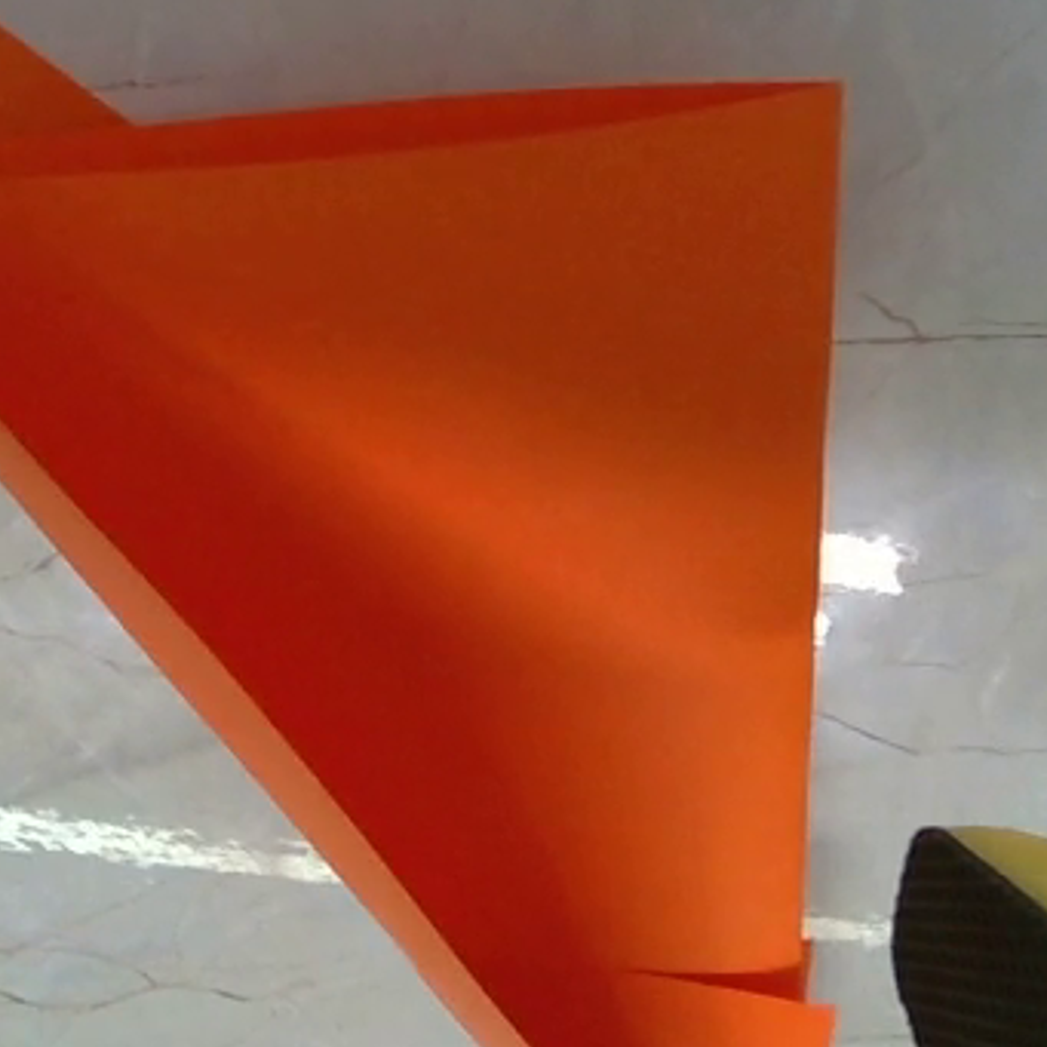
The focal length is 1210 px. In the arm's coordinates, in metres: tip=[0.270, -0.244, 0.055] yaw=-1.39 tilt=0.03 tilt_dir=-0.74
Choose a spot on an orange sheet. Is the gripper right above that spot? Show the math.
Orange sheet: at (412, 409)
Spot straight below the gripper: (399, 677)
Gap right in the picture ≈ 0.002 m
Gap up in the picture ≈ 0.028 m
Picture right, in the arm's axes = (cos(yaw), sin(yaw)) = (cos(-1.39), sin(-1.39)) = (0.180, -0.984)
Picture up, in the arm's axes = (-sin(yaw), cos(yaw)) = (0.984, 0.180)
Move = gap right · picture right + gap up · picture up = 0.002 · (0.180, -0.984) + 0.028 · (0.984, 0.180) = (0.028, 0.003) m
Target = tip + move = (0.270, -0.244) + (0.028, 0.003) = (0.298, -0.241) m
Length of the move = √(0.028² + 0.003²) = 0.028 m
Lined up (within 0.02 m)? 0.028 ≥ 0.02, so no
